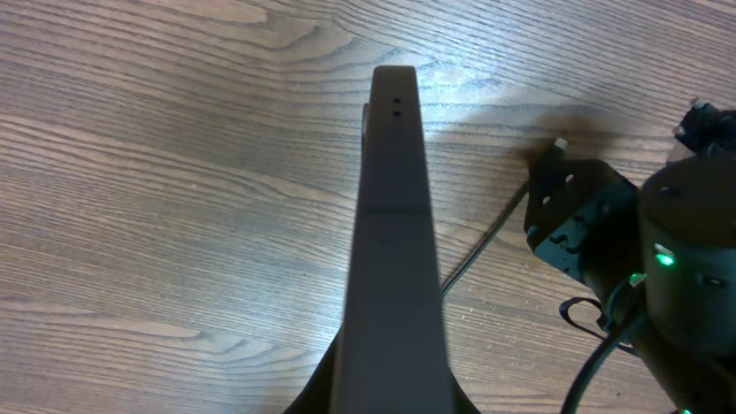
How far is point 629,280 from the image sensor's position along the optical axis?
0.197m

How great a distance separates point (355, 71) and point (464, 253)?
18.3cm

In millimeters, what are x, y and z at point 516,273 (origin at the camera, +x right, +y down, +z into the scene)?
(138, 61, 349)

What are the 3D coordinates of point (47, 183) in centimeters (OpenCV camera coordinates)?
(-26.2, -2.0, 30.2)

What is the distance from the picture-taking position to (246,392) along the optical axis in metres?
0.373

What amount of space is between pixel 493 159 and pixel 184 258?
28.1 cm

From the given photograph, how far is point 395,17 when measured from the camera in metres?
0.281

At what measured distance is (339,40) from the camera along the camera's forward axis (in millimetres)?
283

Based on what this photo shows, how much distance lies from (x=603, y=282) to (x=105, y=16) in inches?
14.90

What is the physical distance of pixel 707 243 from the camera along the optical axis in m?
0.118

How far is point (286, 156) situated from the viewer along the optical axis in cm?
30.6

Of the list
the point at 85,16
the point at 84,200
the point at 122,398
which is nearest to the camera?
the point at 85,16

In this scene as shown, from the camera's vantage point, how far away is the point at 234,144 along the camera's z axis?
301 millimetres

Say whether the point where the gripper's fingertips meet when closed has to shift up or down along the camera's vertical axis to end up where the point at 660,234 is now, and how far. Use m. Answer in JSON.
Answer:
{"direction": "up", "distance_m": 0.024}

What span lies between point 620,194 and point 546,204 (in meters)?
0.048

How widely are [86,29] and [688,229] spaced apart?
14.70 inches

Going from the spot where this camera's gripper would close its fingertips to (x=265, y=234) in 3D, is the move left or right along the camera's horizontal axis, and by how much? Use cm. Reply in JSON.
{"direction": "left", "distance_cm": 8.9}

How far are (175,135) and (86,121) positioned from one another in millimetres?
68

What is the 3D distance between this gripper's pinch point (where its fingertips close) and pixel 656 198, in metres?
0.122

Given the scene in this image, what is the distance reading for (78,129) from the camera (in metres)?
0.291

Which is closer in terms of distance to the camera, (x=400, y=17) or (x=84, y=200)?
(x=400, y=17)

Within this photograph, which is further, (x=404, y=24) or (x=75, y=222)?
(x=75, y=222)

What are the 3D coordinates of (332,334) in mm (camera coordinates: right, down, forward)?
(-35, 121, 358)

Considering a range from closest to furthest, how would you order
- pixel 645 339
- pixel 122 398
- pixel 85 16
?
pixel 645 339 → pixel 85 16 → pixel 122 398

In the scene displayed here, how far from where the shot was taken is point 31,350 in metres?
0.346

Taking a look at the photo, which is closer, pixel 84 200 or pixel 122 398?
pixel 84 200

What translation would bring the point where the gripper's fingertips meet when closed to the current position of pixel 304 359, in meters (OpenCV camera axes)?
(-0.062, 0.115, 0.269)
